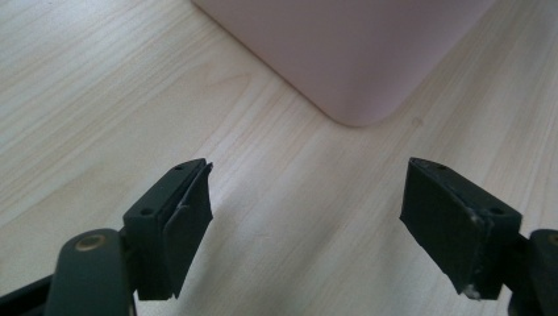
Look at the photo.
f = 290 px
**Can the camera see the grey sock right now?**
no

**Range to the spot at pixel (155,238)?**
The spot at pixel (155,238) sits about 6.5 centimetres away.

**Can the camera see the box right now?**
yes

